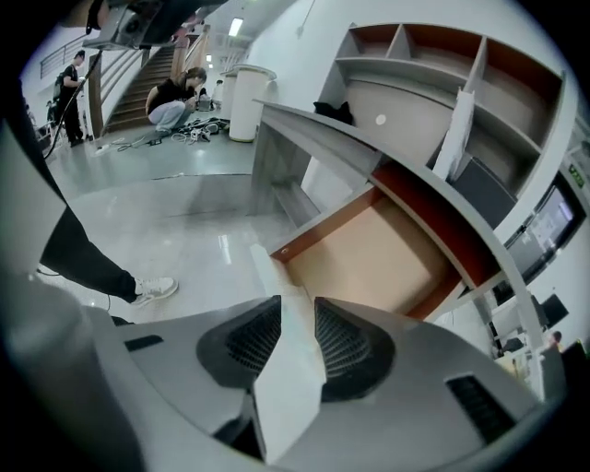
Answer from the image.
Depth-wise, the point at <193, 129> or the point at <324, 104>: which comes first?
the point at <324, 104>
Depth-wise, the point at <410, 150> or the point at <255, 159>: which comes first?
the point at <410, 150>
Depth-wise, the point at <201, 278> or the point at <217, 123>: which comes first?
the point at <201, 278>
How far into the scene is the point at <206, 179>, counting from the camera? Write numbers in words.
seventy centimetres
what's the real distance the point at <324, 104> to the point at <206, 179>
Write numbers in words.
seventy-eight centimetres
